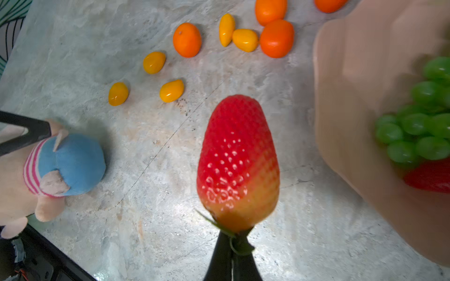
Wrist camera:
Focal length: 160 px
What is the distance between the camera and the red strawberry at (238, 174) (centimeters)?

6.6 cm.

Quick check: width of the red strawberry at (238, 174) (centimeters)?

3.7 cm.

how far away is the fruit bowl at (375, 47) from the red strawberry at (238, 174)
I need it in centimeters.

21.9 cm.

